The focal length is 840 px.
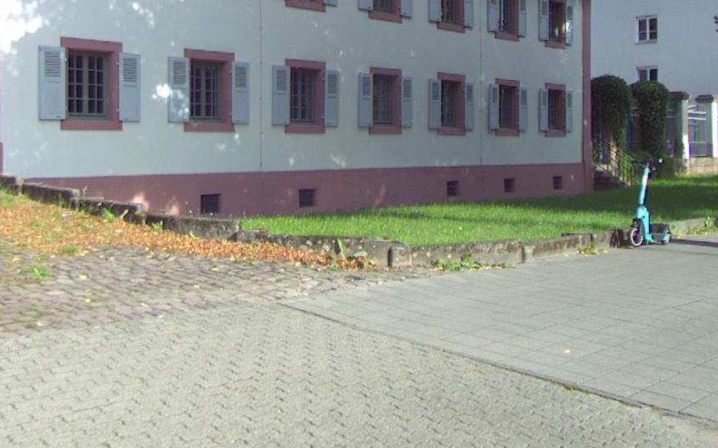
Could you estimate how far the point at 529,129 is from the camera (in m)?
28.3

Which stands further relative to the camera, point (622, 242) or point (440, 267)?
point (622, 242)

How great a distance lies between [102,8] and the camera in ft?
52.2

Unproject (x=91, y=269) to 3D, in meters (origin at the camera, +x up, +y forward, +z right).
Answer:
(-0.45, 8.14, -2.66)

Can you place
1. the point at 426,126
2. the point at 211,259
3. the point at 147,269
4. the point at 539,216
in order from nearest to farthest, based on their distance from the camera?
the point at 147,269
the point at 211,259
the point at 539,216
the point at 426,126

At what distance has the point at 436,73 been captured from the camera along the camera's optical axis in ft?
79.8

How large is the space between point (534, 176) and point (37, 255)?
22011 mm

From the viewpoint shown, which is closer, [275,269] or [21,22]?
[275,269]

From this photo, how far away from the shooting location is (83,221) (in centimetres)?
1104

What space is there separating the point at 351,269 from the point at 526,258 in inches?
104

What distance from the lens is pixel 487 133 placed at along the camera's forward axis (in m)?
26.5

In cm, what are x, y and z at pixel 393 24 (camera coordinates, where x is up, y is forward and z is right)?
(524, 2270, 91)

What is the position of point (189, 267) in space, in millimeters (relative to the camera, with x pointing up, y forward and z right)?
(-431, 8496, -1744)

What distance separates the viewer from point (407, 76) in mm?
23163

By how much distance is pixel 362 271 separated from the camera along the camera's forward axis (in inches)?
359

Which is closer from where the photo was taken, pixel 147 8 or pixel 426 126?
pixel 147 8

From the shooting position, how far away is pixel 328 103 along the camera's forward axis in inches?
824

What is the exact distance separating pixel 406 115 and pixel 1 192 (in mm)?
12773

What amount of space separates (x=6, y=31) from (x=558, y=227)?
33.2ft

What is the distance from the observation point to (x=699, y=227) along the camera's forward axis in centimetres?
1491

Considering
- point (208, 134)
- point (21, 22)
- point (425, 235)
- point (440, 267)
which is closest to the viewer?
point (440, 267)

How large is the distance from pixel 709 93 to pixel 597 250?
104 ft

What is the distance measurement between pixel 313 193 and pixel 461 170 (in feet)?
20.3
